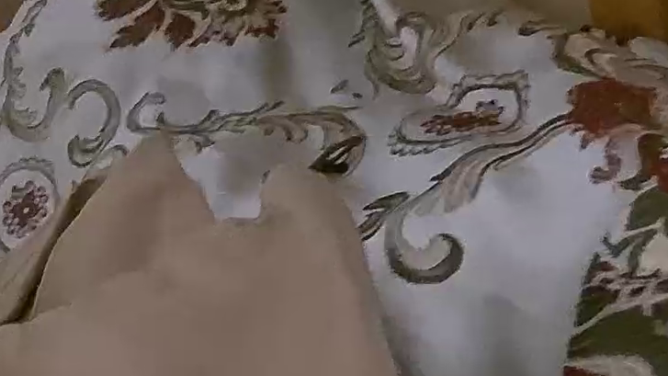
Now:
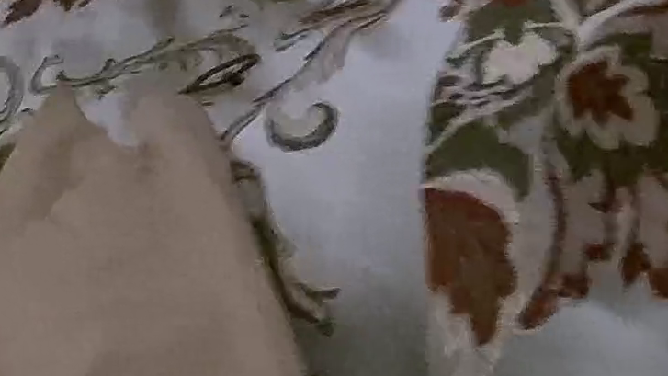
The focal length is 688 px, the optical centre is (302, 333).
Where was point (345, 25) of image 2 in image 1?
[478, 151]
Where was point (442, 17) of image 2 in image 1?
[593, 178]
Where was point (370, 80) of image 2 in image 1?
[501, 220]
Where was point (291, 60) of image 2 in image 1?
[413, 172]
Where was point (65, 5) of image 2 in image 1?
[175, 41]
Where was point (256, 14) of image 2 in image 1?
[371, 97]
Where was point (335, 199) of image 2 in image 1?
[449, 342]
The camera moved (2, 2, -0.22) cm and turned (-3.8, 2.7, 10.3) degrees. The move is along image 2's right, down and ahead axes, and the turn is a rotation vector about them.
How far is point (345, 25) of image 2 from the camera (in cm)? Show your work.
Same point in image 1: (478, 151)
Lens distortion: too large to triangulate
Estimated depth ~ 21.8 cm
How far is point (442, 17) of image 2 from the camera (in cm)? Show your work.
Same point in image 1: (593, 178)
Lens distortion: too large to triangulate
Estimated depth ~ 16.3 cm
